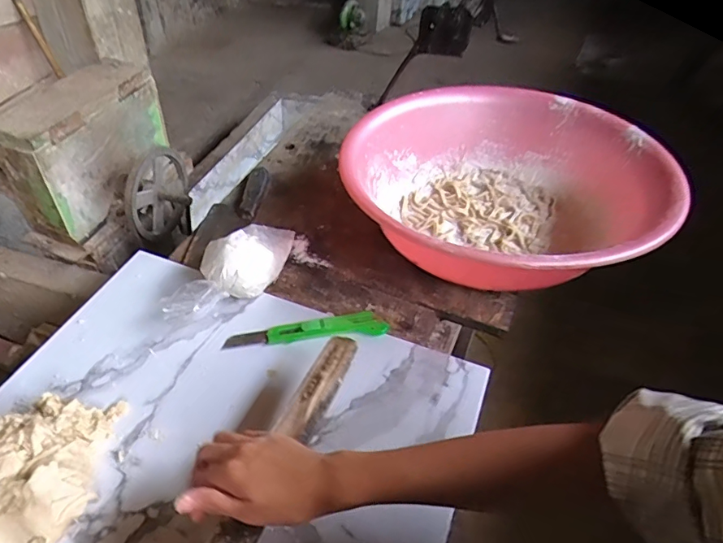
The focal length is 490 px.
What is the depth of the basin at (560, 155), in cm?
68.2
